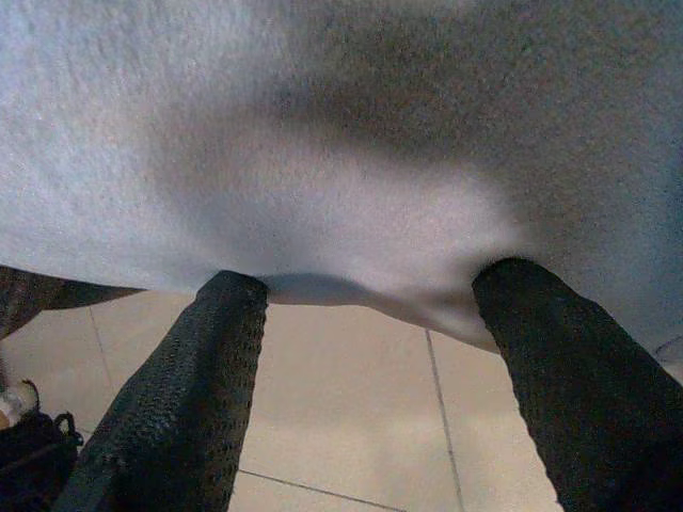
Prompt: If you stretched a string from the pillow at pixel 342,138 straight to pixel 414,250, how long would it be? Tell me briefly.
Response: Straight line: 0.032 metres.

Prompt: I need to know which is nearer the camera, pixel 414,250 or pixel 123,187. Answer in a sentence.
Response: Pixel 123,187 is the nearer one.

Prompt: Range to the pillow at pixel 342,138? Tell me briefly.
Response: About 0.063 metres.

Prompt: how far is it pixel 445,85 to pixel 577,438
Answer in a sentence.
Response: It comes to 0.054 metres.

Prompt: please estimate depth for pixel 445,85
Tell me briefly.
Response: Looks like 0.058 metres.

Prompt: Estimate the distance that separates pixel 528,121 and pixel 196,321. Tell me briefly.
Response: ~0.061 metres

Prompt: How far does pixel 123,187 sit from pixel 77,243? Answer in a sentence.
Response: They're about 0.027 metres apart.

